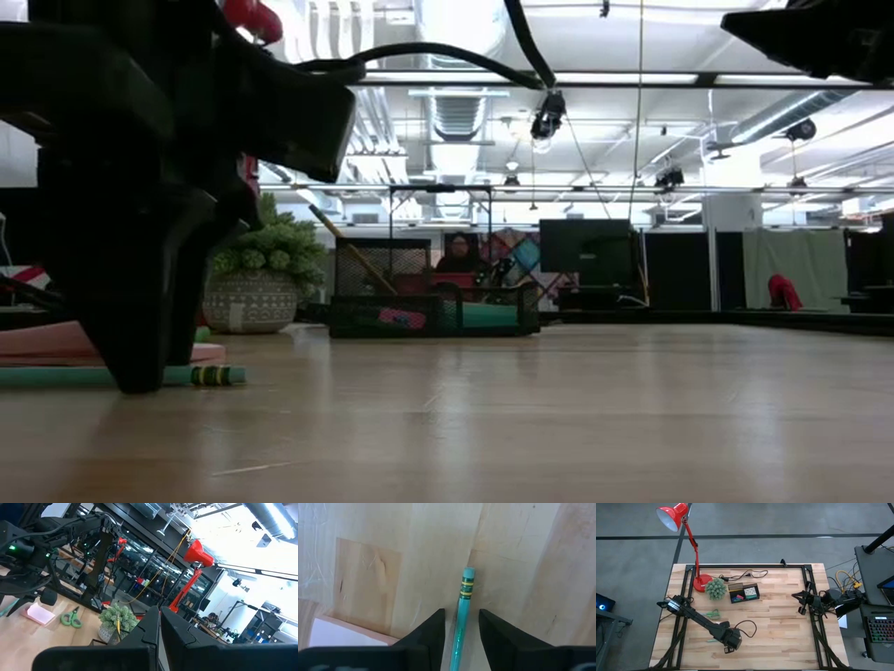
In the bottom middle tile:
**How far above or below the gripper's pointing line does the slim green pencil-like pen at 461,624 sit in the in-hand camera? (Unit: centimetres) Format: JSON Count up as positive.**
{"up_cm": -0.7}

